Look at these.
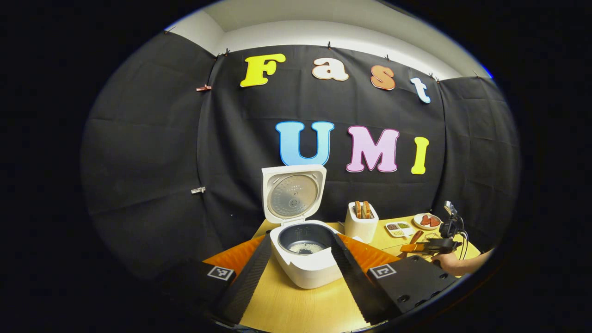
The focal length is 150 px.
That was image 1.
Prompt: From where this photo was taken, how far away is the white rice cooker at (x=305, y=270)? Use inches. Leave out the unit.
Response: 11.2

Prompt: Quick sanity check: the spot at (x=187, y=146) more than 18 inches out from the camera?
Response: yes

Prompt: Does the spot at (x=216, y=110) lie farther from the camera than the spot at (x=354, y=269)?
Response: yes

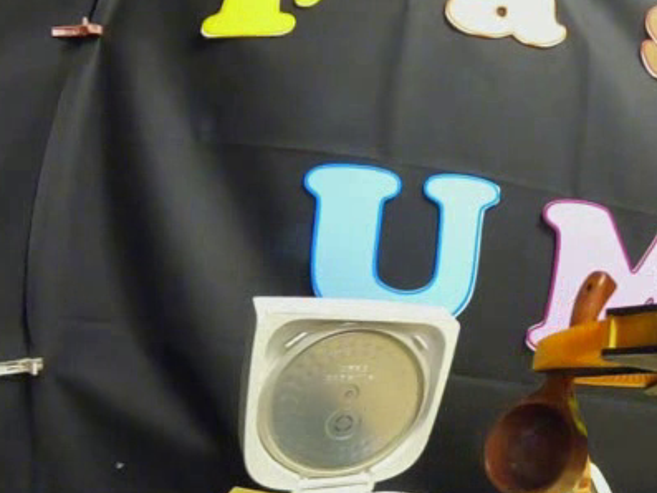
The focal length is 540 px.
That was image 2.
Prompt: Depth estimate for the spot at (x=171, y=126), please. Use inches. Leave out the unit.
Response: 36.9

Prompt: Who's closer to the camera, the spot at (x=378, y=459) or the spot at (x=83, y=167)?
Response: spot at (x=378, y=459)

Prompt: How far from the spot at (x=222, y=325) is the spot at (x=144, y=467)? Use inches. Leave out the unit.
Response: 14.2

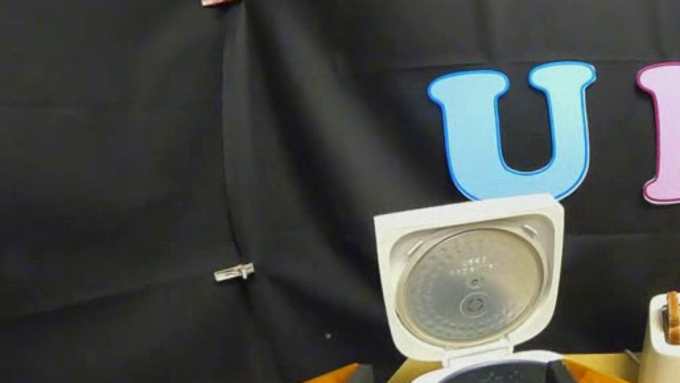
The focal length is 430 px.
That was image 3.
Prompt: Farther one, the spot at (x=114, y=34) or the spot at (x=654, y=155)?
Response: spot at (x=114, y=34)

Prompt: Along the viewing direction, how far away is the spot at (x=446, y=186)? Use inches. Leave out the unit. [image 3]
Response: 33.3

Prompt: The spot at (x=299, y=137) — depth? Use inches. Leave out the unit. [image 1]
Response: 32.1

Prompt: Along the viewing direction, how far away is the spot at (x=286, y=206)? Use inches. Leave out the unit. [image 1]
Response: 21.1

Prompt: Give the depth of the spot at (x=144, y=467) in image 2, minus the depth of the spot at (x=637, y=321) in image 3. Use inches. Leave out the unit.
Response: 8.3

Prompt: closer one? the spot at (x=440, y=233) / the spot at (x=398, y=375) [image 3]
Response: spot at (x=440, y=233)

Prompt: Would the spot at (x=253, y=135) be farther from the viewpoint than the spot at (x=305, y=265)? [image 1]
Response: yes

